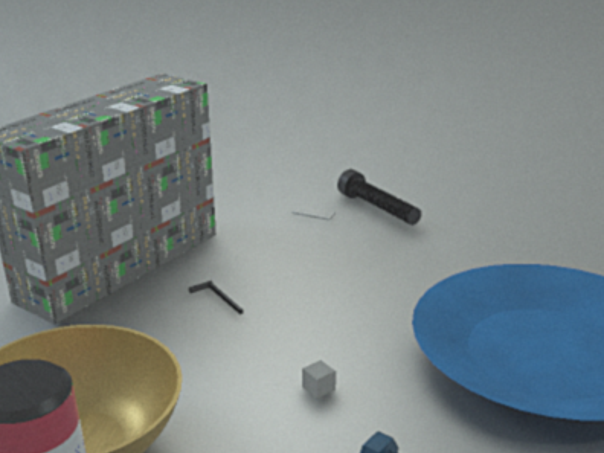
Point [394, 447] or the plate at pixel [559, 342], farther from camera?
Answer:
plate at pixel [559, 342]
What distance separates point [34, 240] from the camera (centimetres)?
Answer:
67.3
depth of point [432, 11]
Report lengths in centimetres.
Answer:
181.1
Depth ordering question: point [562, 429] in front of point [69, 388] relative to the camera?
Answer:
No
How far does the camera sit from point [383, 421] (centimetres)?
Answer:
59.1
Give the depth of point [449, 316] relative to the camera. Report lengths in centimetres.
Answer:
69.8
